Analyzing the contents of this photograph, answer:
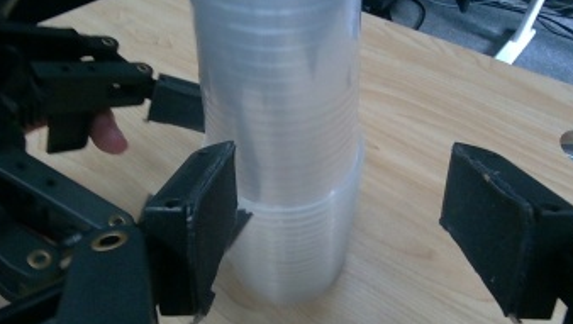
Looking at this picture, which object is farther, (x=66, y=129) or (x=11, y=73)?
(x=66, y=129)

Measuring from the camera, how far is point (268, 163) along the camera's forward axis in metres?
0.134

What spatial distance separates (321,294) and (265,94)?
0.142m

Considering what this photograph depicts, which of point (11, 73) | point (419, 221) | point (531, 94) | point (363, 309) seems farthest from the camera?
point (531, 94)

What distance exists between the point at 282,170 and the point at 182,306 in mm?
70

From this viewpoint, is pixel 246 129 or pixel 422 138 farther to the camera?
pixel 422 138

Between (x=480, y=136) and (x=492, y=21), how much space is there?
1633mm

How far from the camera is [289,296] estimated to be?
7.98 inches

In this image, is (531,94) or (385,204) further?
(531,94)

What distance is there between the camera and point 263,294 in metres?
0.208

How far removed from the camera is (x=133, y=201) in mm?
263

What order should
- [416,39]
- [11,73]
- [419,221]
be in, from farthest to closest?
[416,39], [419,221], [11,73]

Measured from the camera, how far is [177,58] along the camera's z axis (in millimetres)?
382

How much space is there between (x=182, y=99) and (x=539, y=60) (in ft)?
5.347

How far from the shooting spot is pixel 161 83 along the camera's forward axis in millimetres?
176

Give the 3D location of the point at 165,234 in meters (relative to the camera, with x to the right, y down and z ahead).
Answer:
(-0.022, 0.013, 0.069)

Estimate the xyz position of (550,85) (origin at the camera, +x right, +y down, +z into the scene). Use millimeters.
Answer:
(254, -74, 339)

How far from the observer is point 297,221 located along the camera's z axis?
153mm

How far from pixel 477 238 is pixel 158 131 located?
0.899 ft

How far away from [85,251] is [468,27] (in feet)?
5.969

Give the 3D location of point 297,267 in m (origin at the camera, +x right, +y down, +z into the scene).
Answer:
(0.006, 0.051, 0.180)

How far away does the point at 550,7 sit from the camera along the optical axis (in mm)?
1646

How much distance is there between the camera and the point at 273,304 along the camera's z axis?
21.2 cm
